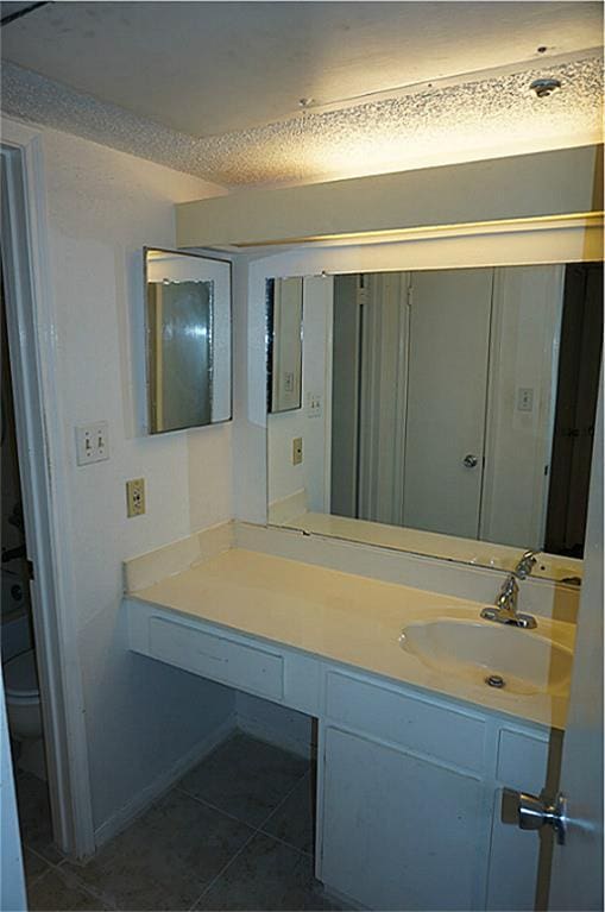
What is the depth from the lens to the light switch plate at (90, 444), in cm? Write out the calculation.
Edge pixels: (92, 423), (92, 465)
Real size across the view ≈ 11.7 cm
Size in the image = 465 - 423 = 42 px
Focal length ≈ 580 px
Distance = focal length · real size / size in the image = 580 · 11.7 / 42 = 161.6 cm
